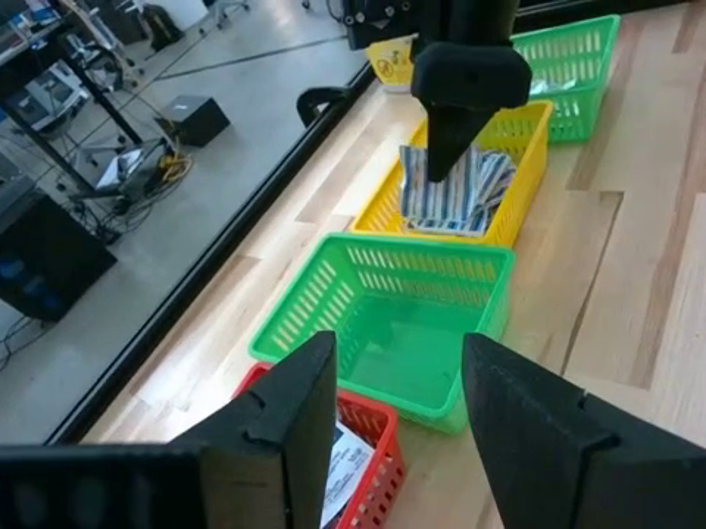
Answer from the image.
Is the point at [196, 187] in front of the red bin at [361, 456], as seen from the camera?
Options: Yes | No
-> No
I want to know how far the point at [556, 482] is from the camera.
Options: 0.10 metres | 0.15 metres | 0.06 metres | 0.24 metres
-> 0.06 metres
Tell me if the point at [80, 202] is beyond 2 metres from the camera.
Options: No | Yes
-> Yes
Distance, the point at [615, 210] to the red bin at [361, 456]?
Options: 0.14 metres | 0.25 metres | 0.80 metres | 0.45 metres
-> 0.25 metres
